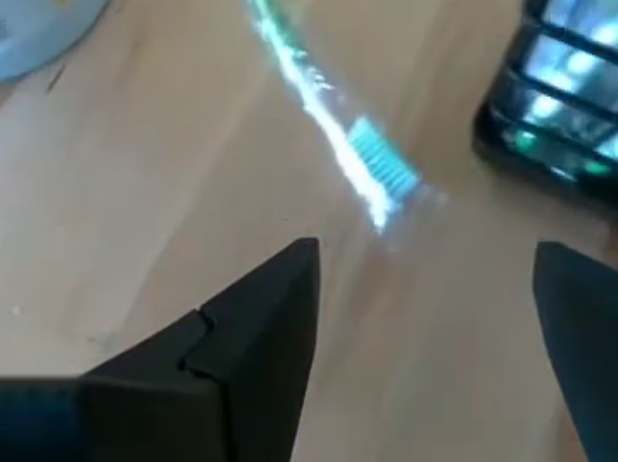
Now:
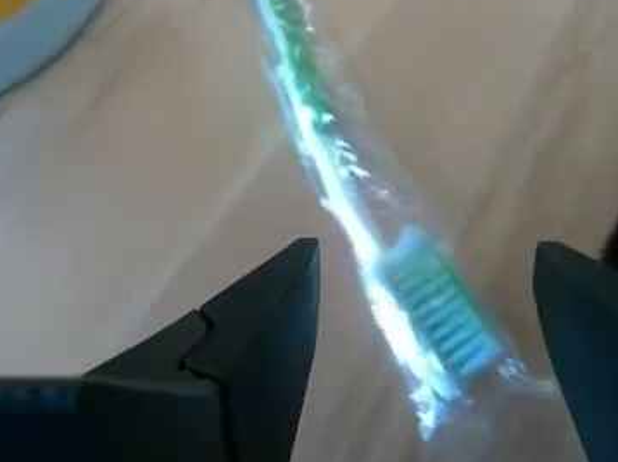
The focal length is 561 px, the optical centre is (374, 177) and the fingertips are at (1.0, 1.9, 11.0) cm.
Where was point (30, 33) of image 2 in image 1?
[78, 9]
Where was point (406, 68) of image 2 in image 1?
[347, 15]
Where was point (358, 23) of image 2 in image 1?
out of view
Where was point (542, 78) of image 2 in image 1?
[441, 12]
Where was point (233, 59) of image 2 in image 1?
[224, 17]
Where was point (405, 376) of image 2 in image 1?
[363, 207]
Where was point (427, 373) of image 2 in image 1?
[378, 197]
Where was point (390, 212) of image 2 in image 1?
[347, 108]
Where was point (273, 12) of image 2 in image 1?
out of view
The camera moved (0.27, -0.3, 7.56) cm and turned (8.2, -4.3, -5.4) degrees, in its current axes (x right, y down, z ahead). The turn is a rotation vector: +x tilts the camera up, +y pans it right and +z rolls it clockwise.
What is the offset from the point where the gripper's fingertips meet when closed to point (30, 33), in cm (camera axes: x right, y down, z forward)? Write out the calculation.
In image 1: (78, 9)
Lens distortion: small
Corrected for the turn = (78, 9) rotated by (-8.2, 4.3, 5.4) degrees = (151, 74)
Shift in x = 151 - 30 = 121 px
Pixels from centre = 151 - 374 = -223 px
Depth = (focal length · move right - pixels from centre · move ahead) / shift = (561 · 0.27 - (-223) · 7.56) / 121 = (151.47 - (-1685.88)) / 121 = 1837.35 / 121 = 15.2 cm
Right of the camera = (x - centre x) · depth / focal length = (30 - 374) · 15.2 / 561 = -9.3 cm
Down from the camera = (y - centre y) · depth / focal length = (33 - 177) · 15.2 / 561 = -3.9 cm
From the fingertips = (right, down, depth) - fingertips = (-9.3, -3.9, 15.2) - (1.0, 1.9, 11.0) = (-10.3, -5.8, 4.2) cm
Would closing now pinch that exact spot? no
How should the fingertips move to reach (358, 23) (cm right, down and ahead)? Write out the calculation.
In image 1: out of view, so can't triangulate
Depth ≈ 16.5 cm
Right of the camera = (x - centre x) · depth / focal length = (358 - 374) · 16.5 / 561 = -0.5 cm
Down from the camera = (y - centre y) · depth / focal length = (23 - 177) · 16.5 / 561 = -4.5 cm
From the fingertips = (right, down, depth) - fingertips = (-0.5, -4.5, 16.5) - (1.0, 1.9, 11.0) = (-1.5, -6.4, 5.5) cm
Would closing now pinch that exact spot? no
